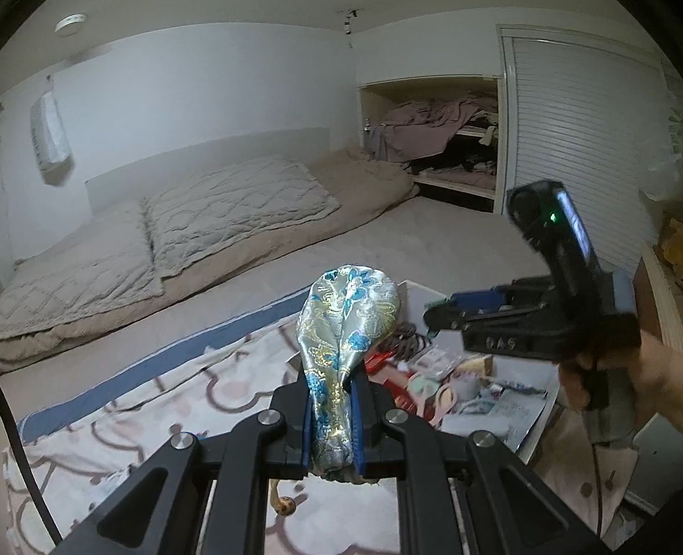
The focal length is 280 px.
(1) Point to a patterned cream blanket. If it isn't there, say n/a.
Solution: x=148, y=413
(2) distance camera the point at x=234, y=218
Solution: 84.0 centimeters
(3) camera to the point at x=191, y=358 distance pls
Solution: 48.7 centimeters
